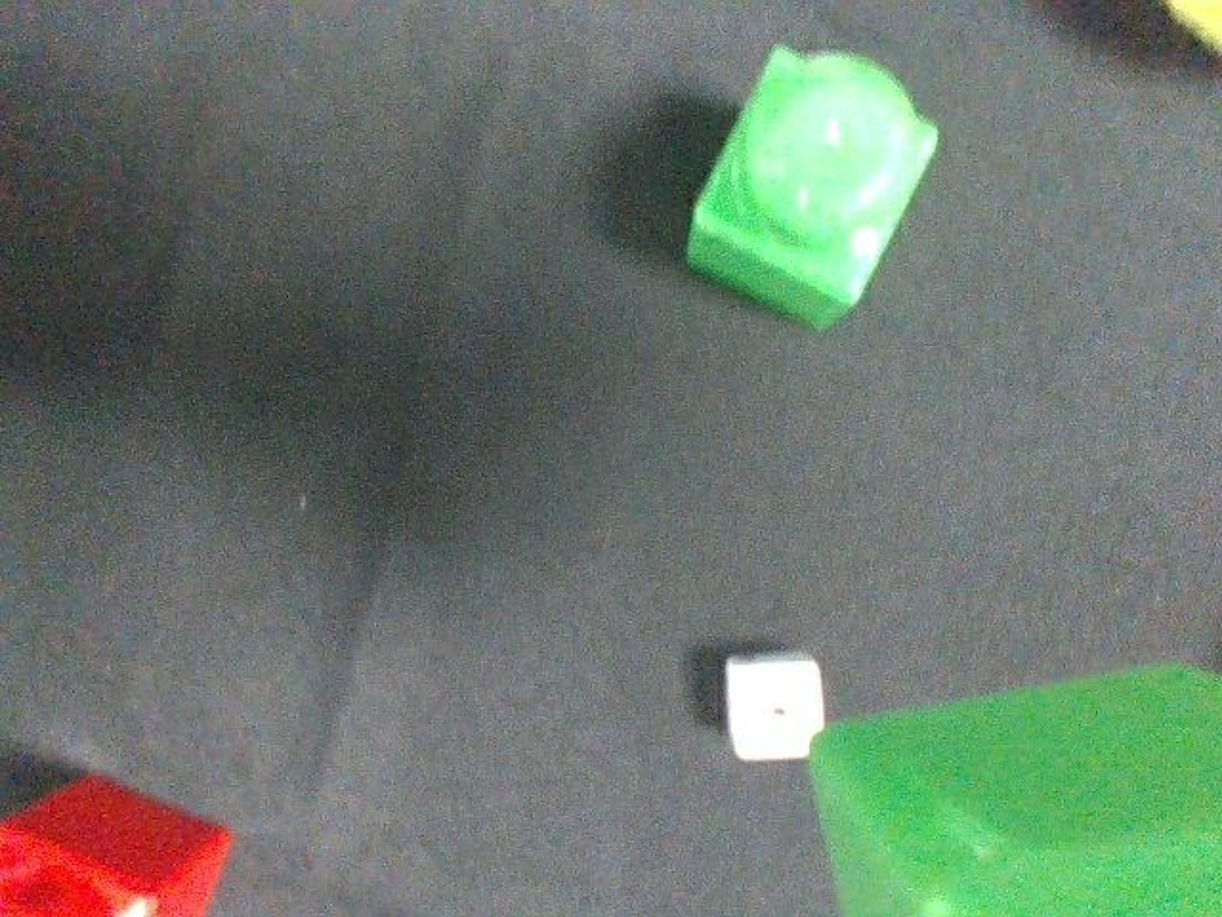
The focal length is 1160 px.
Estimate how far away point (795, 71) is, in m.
0.191
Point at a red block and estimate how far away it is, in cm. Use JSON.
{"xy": [100, 849], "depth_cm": 20.8}
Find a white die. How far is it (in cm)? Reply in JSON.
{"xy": [774, 688], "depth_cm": 21.7}
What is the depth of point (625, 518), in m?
0.234
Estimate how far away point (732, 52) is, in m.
0.232
